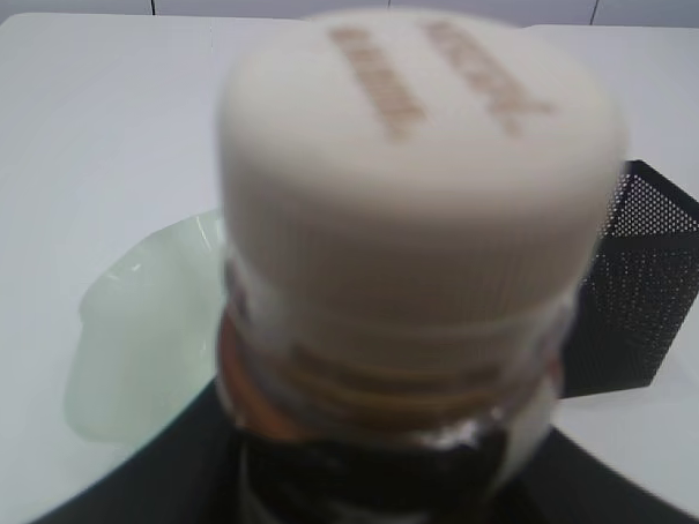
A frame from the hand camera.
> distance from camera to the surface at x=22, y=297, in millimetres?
361 mm.
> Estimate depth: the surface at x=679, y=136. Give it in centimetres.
61.4 cm.
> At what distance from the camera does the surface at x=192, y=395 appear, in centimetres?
30.2 cm.
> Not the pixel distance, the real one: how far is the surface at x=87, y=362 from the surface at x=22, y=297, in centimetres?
14.4 cm.
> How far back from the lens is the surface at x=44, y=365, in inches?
12.5 in.
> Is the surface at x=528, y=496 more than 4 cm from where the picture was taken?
Yes.
